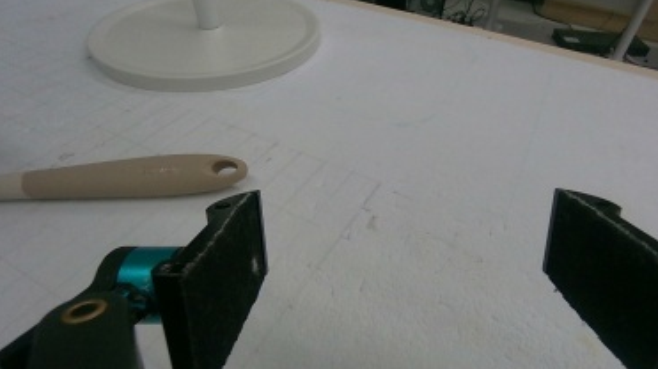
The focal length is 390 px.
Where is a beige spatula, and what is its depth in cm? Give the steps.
Position in the image: (172, 174)
Endpoints: (116, 161), (118, 198)
Size in pixels = sqrt((118 - 116)^2 + (198 - 161)^2) = 37 px
Actual size: about 2.1 cm
Distance = focal length * actual size / size in pixels = 390 * 2.1 / 37 = 22.1 cm
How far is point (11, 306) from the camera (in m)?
0.17
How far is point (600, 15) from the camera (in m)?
2.04
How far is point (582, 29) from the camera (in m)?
2.11
